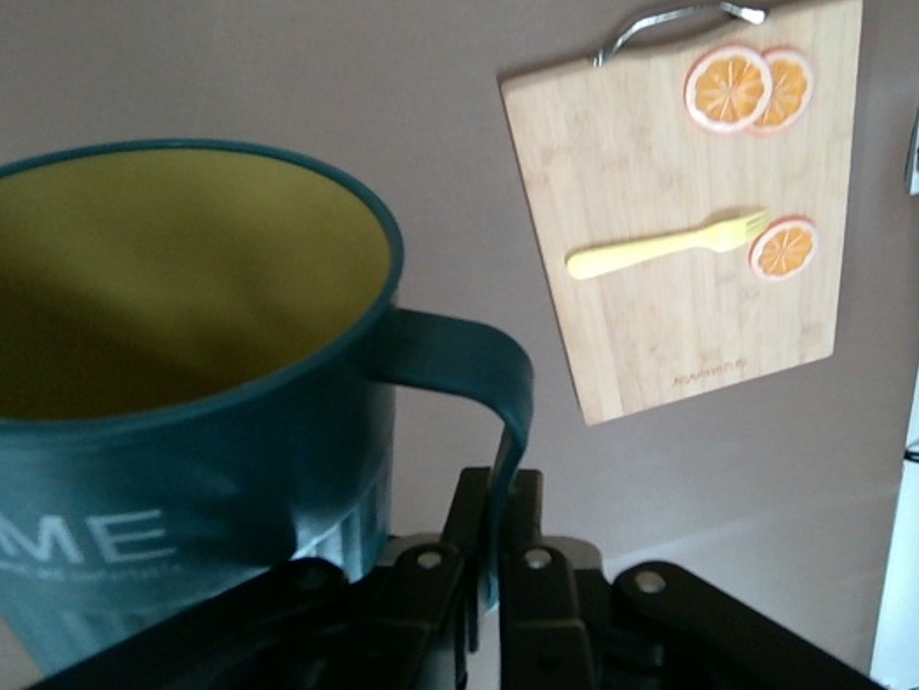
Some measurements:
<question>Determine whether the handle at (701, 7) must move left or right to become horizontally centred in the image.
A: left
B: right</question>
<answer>A</answer>
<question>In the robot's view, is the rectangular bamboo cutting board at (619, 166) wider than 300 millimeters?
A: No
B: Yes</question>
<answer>A</answer>
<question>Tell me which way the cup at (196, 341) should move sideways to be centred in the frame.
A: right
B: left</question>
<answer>A</answer>
